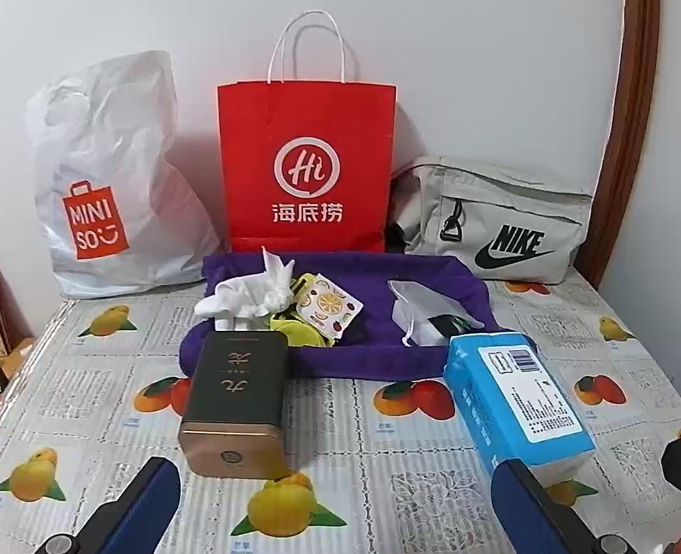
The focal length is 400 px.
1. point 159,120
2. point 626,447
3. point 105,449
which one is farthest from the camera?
point 159,120

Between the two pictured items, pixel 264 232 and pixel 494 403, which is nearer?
pixel 494 403

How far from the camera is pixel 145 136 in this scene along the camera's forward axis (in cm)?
40.5

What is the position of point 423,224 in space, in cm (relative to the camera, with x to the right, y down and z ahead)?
(12.5, -8.2, 58.8)

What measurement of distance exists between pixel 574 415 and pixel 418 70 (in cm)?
54.5

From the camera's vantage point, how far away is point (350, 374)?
1.277 ft

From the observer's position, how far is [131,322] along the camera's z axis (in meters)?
0.457

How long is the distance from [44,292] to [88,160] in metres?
0.446

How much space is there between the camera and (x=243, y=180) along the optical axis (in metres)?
0.517

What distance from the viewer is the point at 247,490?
0.913 ft

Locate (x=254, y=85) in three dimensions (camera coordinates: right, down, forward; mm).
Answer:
(-106, -249, 454)

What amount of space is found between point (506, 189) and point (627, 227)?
1.162 ft

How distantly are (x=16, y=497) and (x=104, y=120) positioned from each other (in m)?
0.407

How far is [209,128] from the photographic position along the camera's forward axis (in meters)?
0.577

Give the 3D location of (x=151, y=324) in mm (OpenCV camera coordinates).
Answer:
(-239, 52, 456)

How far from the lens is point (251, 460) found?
27.4cm

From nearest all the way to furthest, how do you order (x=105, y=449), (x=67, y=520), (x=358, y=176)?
1. (x=67, y=520)
2. (x=105, y=449)
3. (x=358, y=176)

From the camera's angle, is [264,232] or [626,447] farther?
[264,232]

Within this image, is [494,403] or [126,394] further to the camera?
[126,394]

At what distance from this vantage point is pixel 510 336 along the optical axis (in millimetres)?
379

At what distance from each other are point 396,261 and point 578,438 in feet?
1.168

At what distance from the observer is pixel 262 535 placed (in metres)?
0.242

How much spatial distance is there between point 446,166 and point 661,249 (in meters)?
0.462
